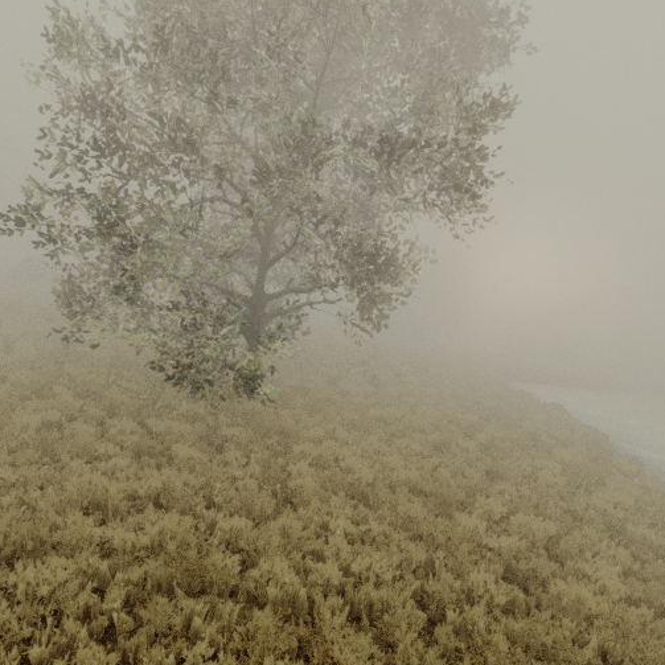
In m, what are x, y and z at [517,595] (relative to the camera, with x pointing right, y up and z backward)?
(2.70, -3.85, -6.00)

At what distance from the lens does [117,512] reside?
21.0 ft

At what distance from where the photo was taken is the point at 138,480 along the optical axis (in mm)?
7190

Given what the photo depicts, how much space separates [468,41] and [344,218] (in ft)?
21.9

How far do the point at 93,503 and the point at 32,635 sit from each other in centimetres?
231

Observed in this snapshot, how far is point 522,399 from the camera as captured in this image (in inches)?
979

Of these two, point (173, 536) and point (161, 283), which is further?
point (161, 283)

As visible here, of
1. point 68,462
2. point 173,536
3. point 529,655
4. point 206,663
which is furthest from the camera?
point 68,462

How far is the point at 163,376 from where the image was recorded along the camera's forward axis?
44.6 feet

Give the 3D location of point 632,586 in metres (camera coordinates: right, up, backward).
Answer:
(4.89, -4.16, -6.71)

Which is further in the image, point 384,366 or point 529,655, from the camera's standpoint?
point 384,366

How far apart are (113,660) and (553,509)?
28.0 ft

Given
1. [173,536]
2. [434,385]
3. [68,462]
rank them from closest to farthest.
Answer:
1. [173,536]
2. [68,462]
3. [434,385]

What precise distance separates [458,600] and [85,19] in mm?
12053

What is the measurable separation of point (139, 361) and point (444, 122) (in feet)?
44.1

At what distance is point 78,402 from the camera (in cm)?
1040

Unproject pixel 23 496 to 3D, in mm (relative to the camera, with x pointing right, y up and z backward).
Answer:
(-4536, -2425, -6161)

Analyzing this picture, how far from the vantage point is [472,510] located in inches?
334

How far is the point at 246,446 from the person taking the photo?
951 cm

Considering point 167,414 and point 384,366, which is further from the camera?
point 384,366

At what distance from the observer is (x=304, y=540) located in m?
6.28

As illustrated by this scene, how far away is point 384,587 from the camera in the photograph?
5.60 m
